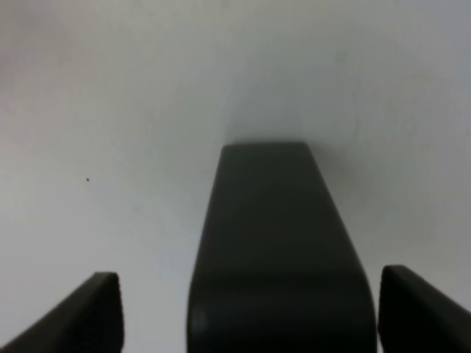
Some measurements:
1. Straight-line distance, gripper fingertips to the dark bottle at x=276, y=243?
3.5cm.
